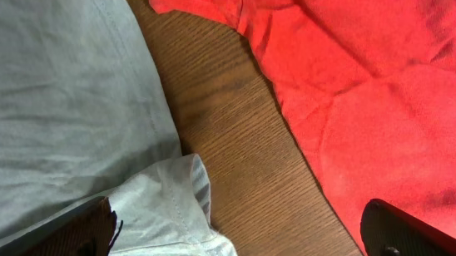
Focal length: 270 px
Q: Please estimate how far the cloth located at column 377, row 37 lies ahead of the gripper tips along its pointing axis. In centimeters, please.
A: 10.5
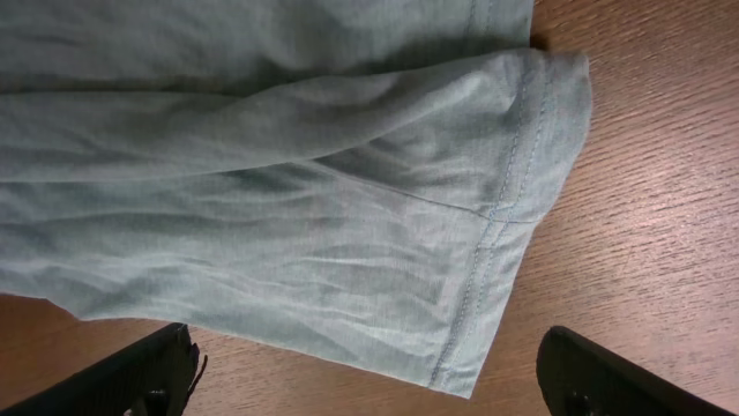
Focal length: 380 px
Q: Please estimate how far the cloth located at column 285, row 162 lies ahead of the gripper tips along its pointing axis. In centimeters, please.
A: 8.1
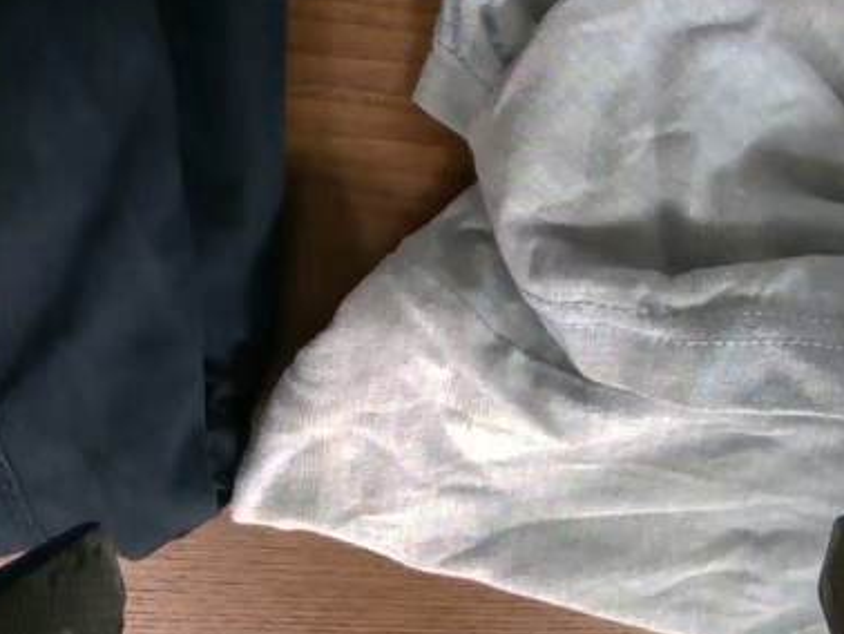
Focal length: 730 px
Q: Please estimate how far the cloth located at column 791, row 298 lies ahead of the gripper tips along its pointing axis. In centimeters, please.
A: 6.8
